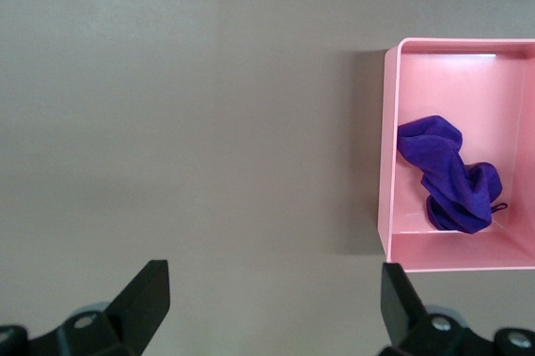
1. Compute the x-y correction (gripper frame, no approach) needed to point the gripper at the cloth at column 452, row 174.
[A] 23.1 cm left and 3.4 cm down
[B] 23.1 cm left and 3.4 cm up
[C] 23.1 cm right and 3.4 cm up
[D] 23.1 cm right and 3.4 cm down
D
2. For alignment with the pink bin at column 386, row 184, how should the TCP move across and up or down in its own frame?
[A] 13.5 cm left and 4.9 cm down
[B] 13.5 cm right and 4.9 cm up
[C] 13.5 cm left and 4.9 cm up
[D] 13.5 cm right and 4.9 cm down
D
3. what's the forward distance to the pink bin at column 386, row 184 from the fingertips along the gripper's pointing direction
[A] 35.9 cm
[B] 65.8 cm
A
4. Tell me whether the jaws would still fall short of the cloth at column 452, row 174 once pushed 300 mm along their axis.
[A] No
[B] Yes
B
